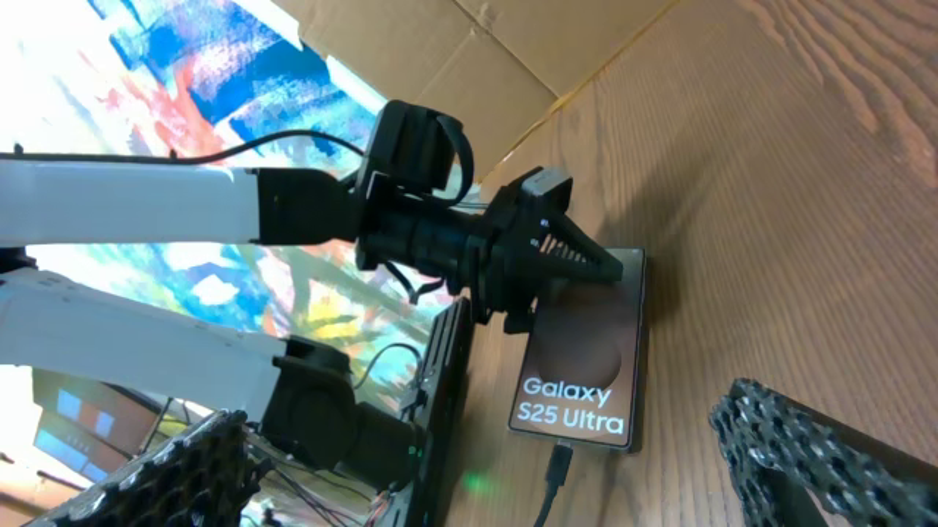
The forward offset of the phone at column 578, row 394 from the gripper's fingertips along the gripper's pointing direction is 17 cm.
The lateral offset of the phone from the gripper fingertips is 7 cm right.
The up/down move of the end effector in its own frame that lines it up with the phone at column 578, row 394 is 14 cm down.
